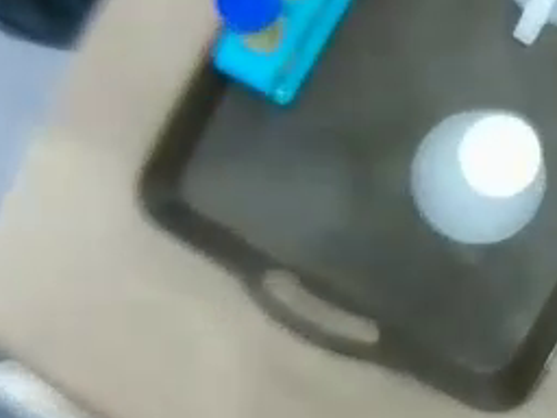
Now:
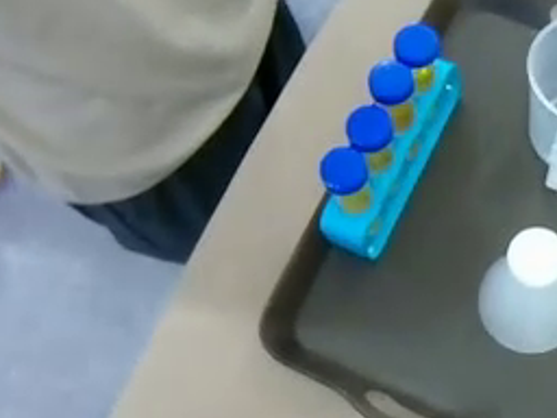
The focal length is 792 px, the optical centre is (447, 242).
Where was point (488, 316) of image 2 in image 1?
[421, 193]
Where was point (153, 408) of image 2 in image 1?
[12, 270]
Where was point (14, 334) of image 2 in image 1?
out of view
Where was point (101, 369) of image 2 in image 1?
out of view
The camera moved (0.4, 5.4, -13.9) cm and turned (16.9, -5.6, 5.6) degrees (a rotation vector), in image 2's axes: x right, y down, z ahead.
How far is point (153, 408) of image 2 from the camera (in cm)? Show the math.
Same point in image 1: (12, 270)
Lens distortion: too large to triangulate
Estimated depth ≈ 63.5 cm
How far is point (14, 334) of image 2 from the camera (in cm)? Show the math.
Same point in image 1: out of view, so can't triangulate
Estimated depth ≈ 164.3 cm
